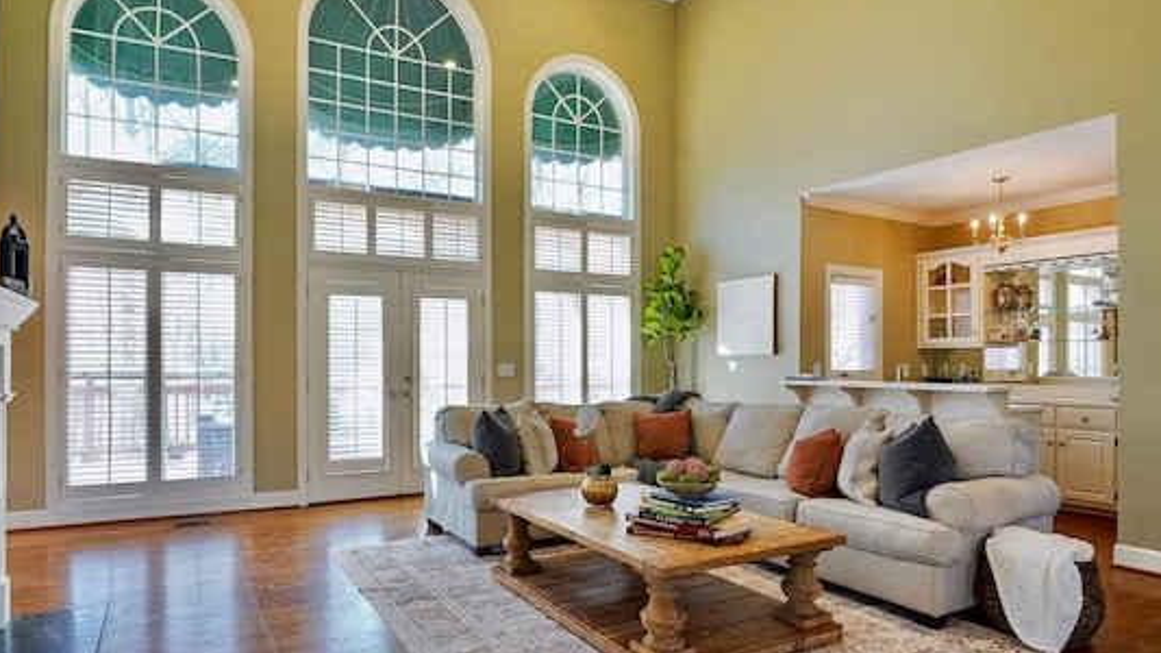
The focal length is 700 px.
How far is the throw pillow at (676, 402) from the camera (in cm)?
552.3
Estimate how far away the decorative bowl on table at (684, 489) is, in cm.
304.7
